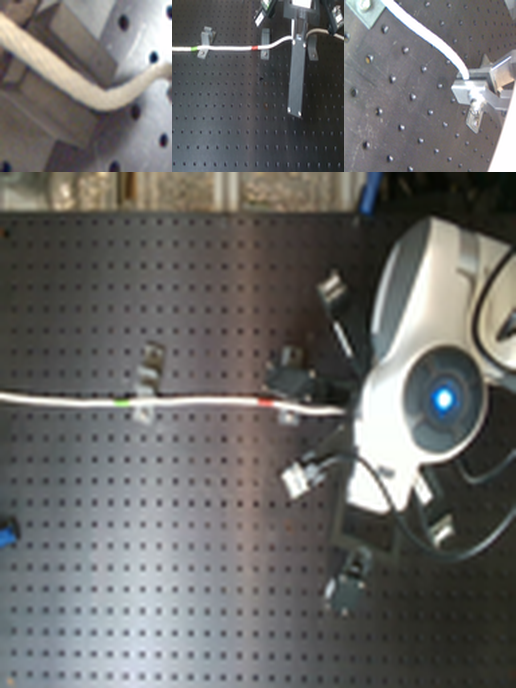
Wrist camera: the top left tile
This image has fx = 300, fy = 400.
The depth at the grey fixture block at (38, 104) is 10 centimeters.
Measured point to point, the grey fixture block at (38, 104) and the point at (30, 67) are 1 centimeter apart.
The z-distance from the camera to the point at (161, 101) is 16 centimeters.
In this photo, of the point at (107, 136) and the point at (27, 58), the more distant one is the point at (107, 136).
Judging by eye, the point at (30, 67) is 10 centimeters from the camera.
